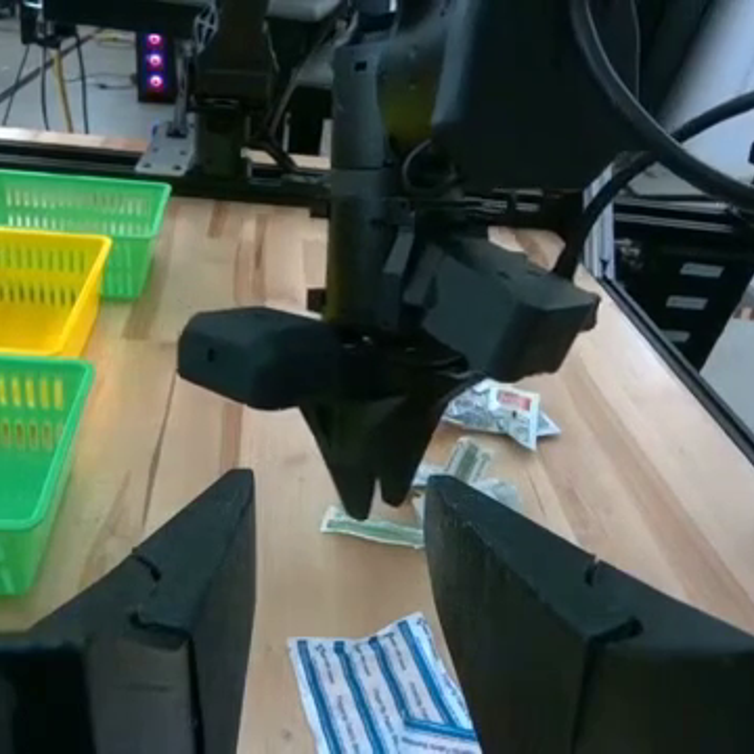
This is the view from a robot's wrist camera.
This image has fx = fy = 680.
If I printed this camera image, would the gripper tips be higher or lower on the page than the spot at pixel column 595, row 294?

lower

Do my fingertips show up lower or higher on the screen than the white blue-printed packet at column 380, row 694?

higher

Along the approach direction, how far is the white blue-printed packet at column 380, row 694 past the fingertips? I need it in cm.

11.3 centimetres

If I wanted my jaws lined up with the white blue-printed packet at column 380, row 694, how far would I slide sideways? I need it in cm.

2.7 centimetres right

